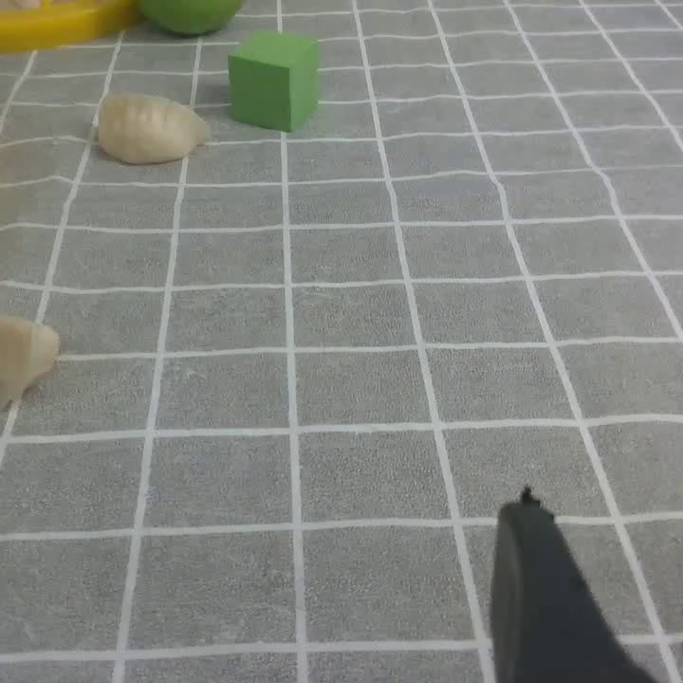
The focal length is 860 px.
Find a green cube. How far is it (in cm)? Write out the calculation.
Position in the image: (271, 63)
Opposite edges: (230, 81), (317, 81)
Span in the image = 317 − 230 = 87 px
Real span ≈ 4.4 cm
Depth = focal length × real span / span in the image = 860 × 4.4 / 87 = 43.5 cm
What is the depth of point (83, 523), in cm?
26.2
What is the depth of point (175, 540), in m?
0.26
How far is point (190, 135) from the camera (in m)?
0.42
